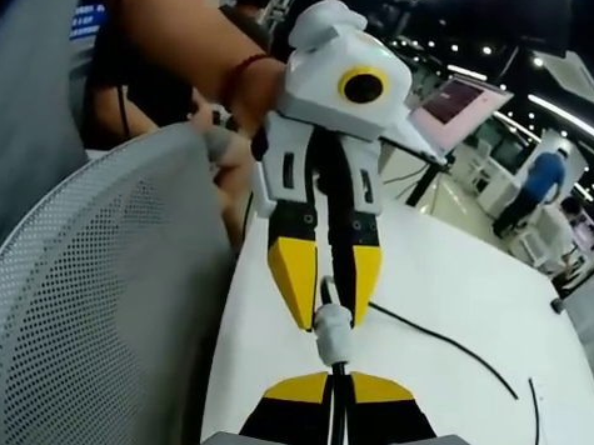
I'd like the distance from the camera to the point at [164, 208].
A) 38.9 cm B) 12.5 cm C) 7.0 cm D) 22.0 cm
D
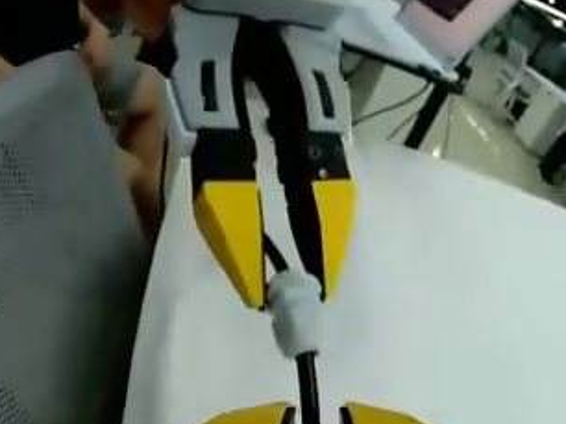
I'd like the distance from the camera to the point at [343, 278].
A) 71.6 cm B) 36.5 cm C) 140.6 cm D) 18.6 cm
B
